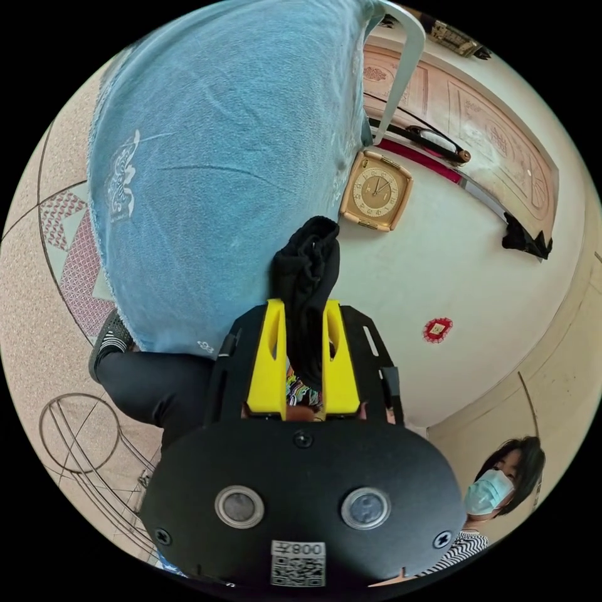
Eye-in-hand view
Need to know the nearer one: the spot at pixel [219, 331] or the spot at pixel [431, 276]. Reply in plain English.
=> The nearer one is the spot at pixel [219, 331].
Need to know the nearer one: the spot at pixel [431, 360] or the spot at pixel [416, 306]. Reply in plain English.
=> The nearer one is the spot at pixel [416, 306].
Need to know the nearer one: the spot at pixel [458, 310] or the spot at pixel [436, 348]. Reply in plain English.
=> The nearer one is the spot at pixel [458, 310].
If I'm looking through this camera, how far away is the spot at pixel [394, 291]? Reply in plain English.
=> About 4.2 feet from the camera.
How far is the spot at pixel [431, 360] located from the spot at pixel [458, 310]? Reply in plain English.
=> Just about 2.1 feet.
